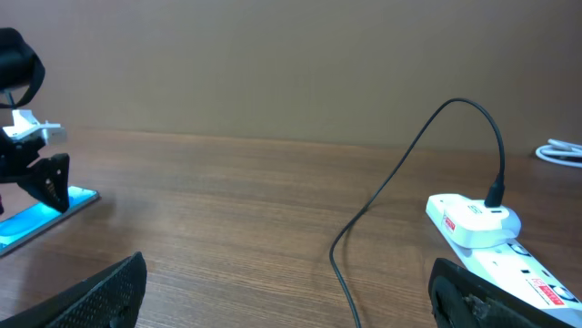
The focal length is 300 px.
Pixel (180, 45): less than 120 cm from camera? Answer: yes
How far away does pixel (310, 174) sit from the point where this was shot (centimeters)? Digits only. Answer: 50.3
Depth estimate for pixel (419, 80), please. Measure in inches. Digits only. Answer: 20.9
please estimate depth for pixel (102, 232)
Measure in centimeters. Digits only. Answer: 38.6
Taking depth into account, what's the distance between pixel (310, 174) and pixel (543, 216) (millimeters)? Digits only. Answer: 324
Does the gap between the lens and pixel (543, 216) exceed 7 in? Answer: yes
